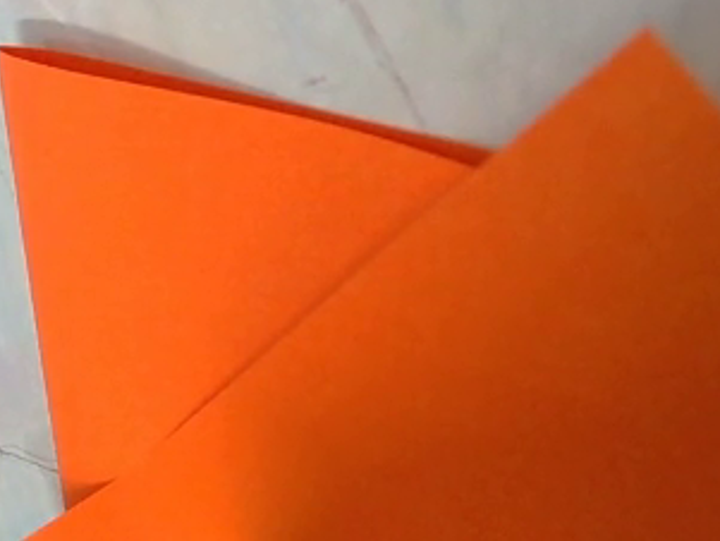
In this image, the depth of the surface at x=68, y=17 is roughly 3.3 in.
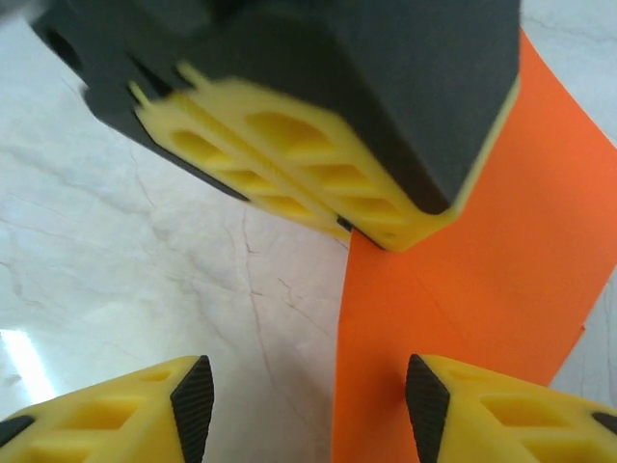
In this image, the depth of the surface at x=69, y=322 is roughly 4.7 in.
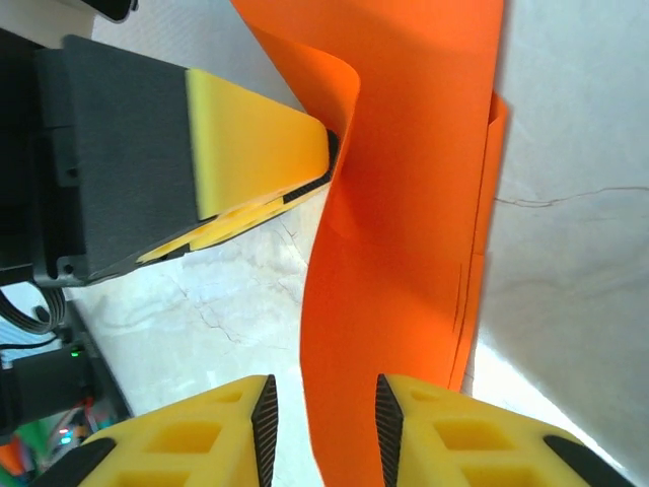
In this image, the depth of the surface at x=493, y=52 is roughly 3.8 in.
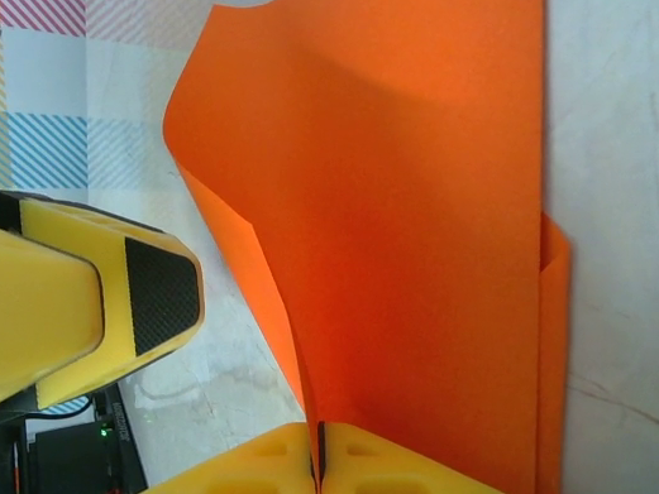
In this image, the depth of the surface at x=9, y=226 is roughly 5.1 in.
